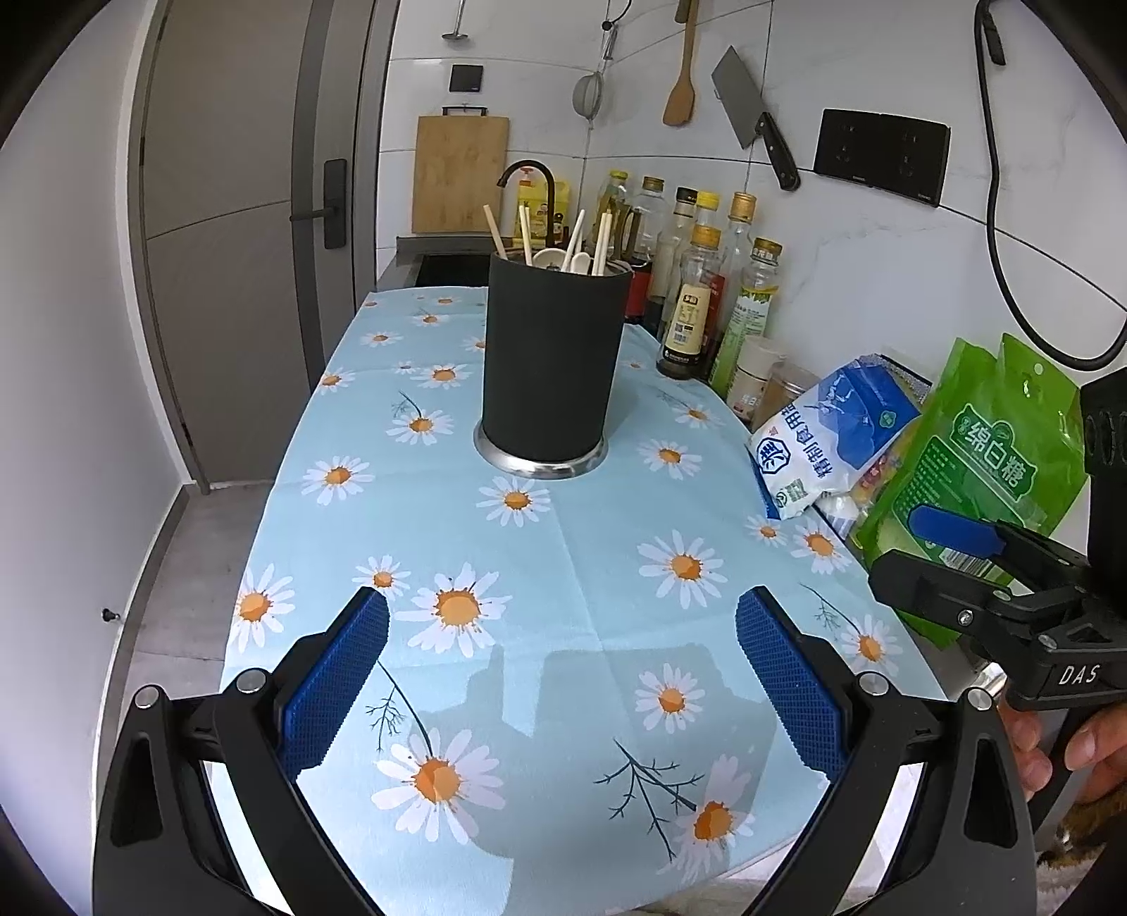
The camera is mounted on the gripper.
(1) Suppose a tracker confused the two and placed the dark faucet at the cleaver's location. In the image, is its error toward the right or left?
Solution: Right
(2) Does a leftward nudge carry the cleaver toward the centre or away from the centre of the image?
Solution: Toward the centre
